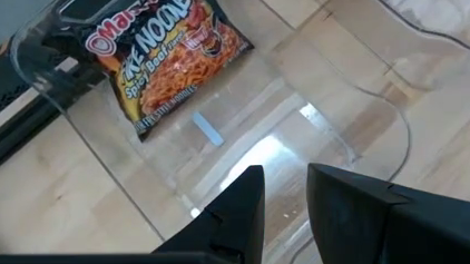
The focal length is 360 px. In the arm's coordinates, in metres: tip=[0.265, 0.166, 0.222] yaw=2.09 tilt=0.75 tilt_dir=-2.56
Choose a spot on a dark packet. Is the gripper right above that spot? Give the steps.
Dark packet: pixel (164, 42)
Where the gripper would land: (279, 241)
Offset right in the image ≈ -0.092 m
Offset up in the image ≈ 0.152 m
Image right, in the arm's axes = (cos(yaw), sin(yaw)) = (cos(2.09), sin(2.09)) = (-0.496, 0.868)
Image up, in the arm's axes = (-sin(yaw), cos(yaw)) = (-0.868, -0.496)
Move = offset right × image right + offset up × image up = -0.092 × (-0.496, 0.868) + 0.152 × (-0.868, -0.496) = (-0.086, -0.155) m
Target = tip + move = (0.265, 0.166) + (-0.086, -0.155) = (0.179, 0.011) m
Distance to move = √((-0.086)² + (-0.155)²) = 0.177 m
Lined up (within 0.02 m)? 0.177 ≥ 0.02, so no
